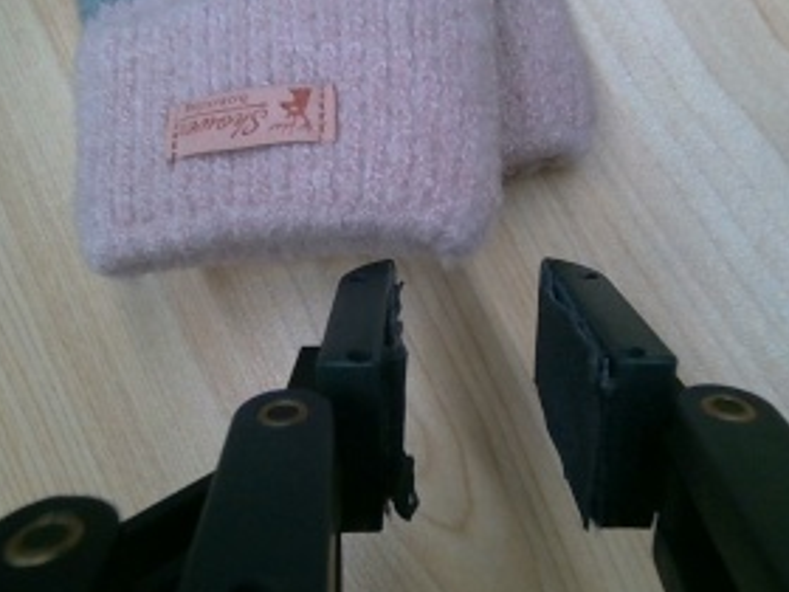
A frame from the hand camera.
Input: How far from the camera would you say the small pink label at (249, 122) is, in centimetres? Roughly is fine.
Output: 11 centimetres.
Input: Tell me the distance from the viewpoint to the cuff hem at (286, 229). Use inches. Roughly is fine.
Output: 4 inches.
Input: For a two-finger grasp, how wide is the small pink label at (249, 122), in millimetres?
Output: 11 millimetres.
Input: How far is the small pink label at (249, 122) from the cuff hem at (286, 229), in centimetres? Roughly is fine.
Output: 2 centimetres.
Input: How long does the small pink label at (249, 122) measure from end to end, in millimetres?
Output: 32 millimetres.
